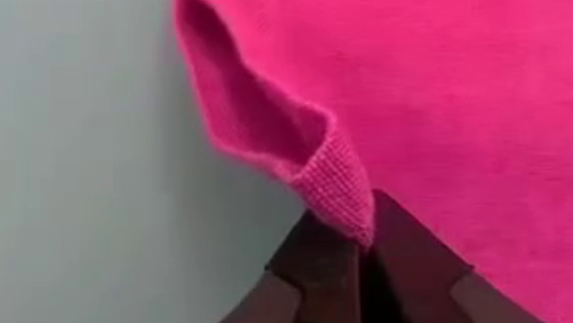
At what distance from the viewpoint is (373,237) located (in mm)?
86

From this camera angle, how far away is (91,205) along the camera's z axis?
0.123 metres

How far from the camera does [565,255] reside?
0.381 feet

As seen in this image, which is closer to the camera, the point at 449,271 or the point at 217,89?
the point at 449,271

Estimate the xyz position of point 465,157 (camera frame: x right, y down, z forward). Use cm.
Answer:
(3.3, -0.1, 12.1)

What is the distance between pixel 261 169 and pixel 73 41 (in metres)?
0.051

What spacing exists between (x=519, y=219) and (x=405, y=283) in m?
0.054

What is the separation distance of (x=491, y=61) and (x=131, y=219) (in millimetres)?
76

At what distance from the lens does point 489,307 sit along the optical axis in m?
0.067

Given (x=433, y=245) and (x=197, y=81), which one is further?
(x=197, y=81)

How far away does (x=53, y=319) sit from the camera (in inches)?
4.62

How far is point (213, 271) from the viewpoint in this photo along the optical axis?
0.120 m

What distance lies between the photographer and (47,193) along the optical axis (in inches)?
4.88

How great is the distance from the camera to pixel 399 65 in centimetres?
12.7

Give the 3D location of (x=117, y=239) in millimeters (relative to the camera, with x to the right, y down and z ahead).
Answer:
(-31, 14, 121)

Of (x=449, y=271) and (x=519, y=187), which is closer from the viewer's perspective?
(x=449, y=271)

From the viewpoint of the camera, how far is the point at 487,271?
0.381 feet

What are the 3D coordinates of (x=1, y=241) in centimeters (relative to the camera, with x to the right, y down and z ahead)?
(-5.3, 1.5, 12.1)

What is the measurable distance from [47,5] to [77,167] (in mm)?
38

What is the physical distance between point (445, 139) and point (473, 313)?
0.199ft
